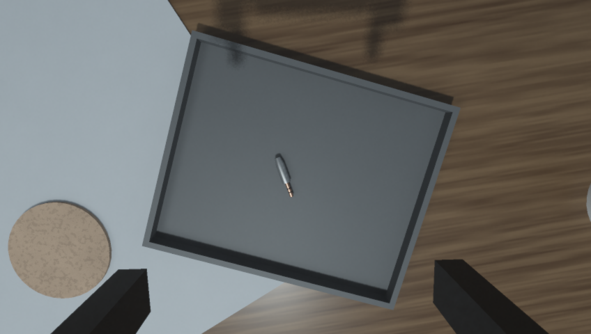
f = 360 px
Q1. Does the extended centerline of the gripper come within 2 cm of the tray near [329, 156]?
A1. No.

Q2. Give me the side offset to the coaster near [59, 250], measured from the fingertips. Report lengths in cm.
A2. Around 21.1 cm left.

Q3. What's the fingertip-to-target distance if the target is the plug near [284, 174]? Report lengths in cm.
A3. 20.3 cm away.

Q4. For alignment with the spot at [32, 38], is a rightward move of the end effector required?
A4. No.

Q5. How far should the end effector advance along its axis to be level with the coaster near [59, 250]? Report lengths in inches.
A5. Close to 8.2 in.

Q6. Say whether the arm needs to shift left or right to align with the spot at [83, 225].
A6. My answer: left.

